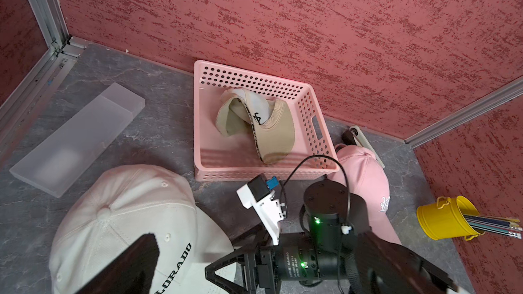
how much further does the gripper need to advance to be level with the frosted translucent block @ column 74, row 139
(A) 34.8cm
(B) 24.2cm
-> (B) 24.2cm
In image terms, is the frosted translucent block @ column 74, row 139 left of the end effector?
(A) Yes
(B) No
-> (A) Yes
